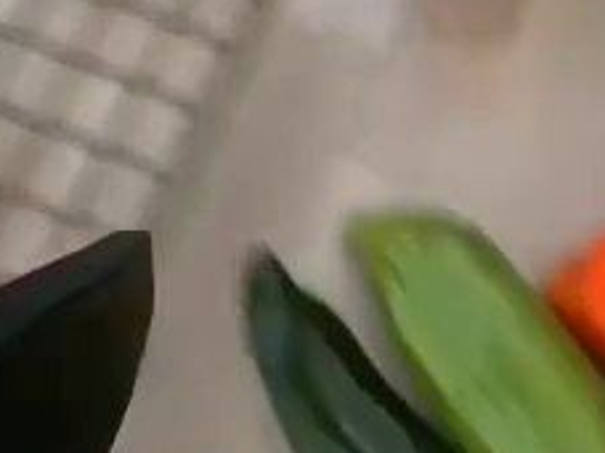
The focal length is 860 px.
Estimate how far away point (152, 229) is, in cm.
31.8
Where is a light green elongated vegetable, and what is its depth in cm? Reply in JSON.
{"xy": [492, 369], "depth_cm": 27.6}
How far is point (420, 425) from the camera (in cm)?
28.4
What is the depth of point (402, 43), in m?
0.35
